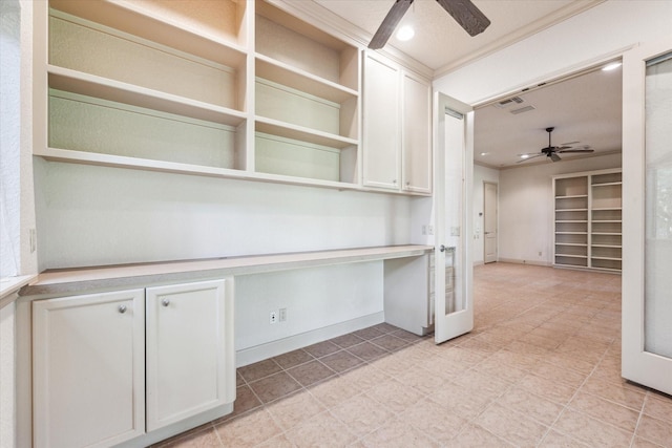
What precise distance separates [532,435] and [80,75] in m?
3.06

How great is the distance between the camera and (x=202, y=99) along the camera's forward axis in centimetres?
208

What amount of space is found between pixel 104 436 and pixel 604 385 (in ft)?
10.1

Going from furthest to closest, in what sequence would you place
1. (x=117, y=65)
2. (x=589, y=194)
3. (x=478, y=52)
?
(x=589, y=194) > (x=478, y=52) > (x=117, y=65)

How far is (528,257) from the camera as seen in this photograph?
7.92 metres

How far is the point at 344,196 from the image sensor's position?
2912mm

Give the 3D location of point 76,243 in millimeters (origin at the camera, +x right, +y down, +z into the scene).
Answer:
(-1521, 117, 1699)

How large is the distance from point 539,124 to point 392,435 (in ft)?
18.0

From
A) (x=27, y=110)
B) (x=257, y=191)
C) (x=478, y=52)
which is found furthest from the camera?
(x=478, y=52)

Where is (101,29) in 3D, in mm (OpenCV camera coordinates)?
(-1408, -1165, 1741)

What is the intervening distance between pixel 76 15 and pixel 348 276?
8.93 ft

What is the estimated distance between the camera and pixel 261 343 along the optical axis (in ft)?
7.93

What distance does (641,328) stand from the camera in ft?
6.58

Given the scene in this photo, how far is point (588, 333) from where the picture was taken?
305 cm

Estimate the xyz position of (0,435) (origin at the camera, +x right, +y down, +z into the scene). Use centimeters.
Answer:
(-119, 75, 103)

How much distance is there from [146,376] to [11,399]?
46 centimetres

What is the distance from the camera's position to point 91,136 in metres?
1.73

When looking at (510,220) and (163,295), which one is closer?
(163,295)

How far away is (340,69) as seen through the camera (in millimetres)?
2764

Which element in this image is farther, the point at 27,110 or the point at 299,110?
the point at 299,110

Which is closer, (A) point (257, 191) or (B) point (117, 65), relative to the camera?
(B) point (117, 65)

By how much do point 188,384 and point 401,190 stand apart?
2.29 m

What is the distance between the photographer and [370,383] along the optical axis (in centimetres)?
208
